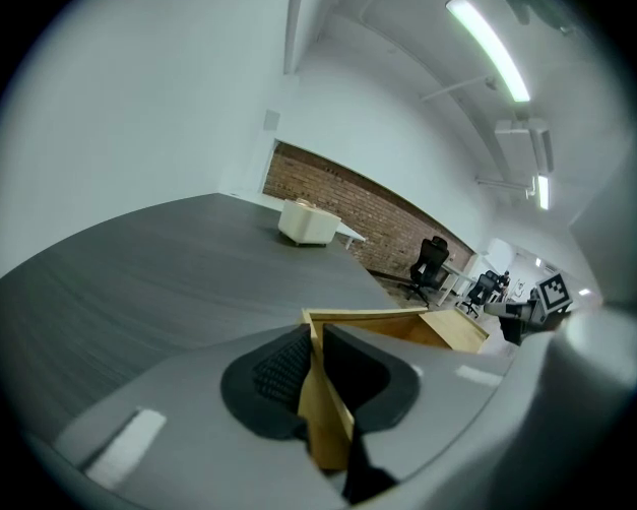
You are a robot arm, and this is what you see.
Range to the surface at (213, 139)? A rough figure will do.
2 feet.
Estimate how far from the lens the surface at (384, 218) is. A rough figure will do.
7 feet.
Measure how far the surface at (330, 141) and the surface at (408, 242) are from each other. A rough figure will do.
7 feet.
